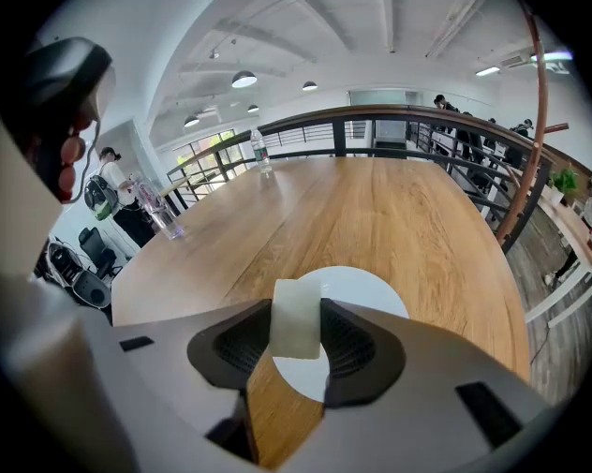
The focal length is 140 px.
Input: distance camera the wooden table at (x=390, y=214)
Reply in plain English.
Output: About 254 millimetres from the camera.
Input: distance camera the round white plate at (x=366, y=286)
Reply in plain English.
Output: About 161 millimetres from the camera.
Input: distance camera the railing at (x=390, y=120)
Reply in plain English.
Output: About 464 millimetres from the camera.
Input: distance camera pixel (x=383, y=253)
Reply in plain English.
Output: About 196 millimetres from the camera.
